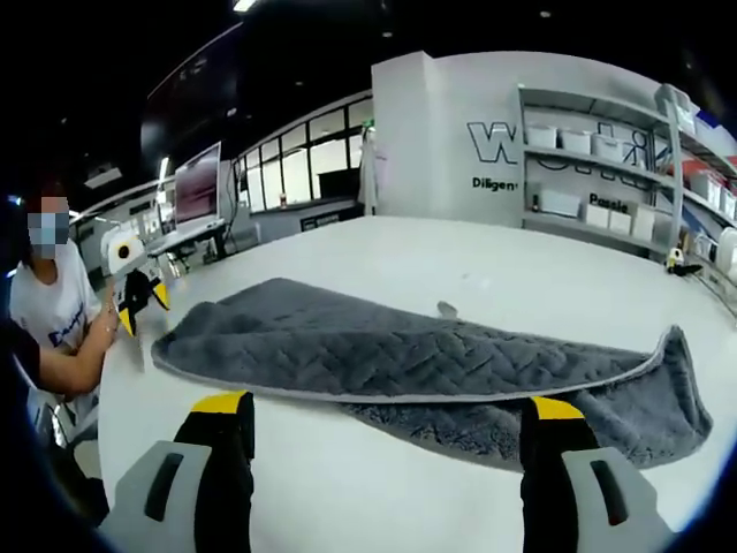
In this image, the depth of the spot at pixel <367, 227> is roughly 0.937 m.
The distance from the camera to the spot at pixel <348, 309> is 0.328 m.
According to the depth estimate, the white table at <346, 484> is 0.122 m from the camera.
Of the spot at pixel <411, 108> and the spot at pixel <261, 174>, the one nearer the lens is the spot at pixel <411, 108>.
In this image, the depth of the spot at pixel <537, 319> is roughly 0.280 m.
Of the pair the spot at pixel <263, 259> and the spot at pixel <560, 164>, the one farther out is the spot at pixel <560, 164>.
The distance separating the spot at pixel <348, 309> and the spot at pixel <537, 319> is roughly 0.260 m.
